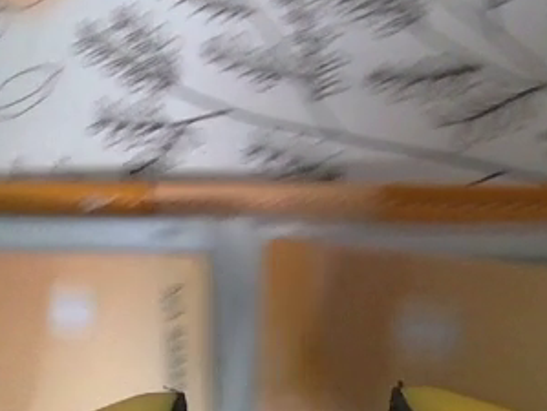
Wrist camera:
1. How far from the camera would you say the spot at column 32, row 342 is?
~134mm
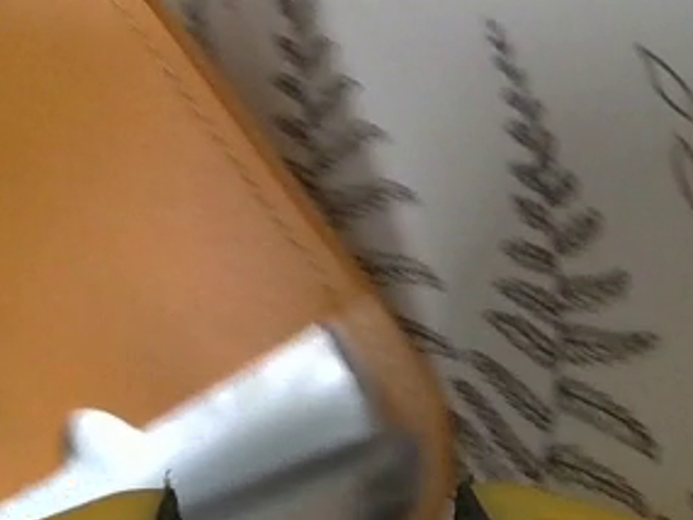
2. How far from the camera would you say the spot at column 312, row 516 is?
~114mm
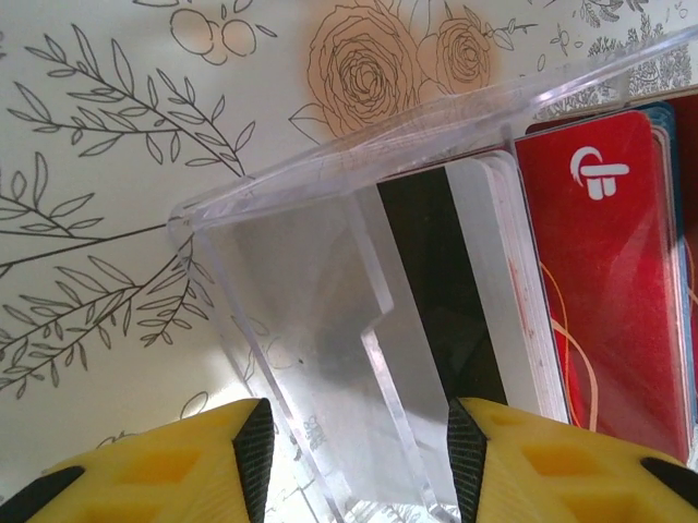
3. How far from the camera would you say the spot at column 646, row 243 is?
~81mm
